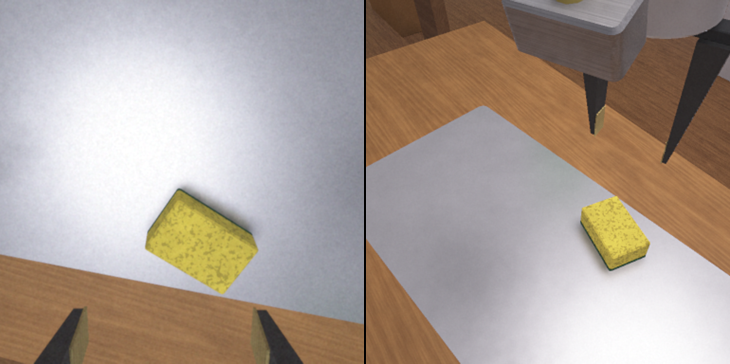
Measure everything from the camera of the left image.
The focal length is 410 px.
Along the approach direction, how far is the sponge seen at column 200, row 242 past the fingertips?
Around 24.8 centimetres to go.
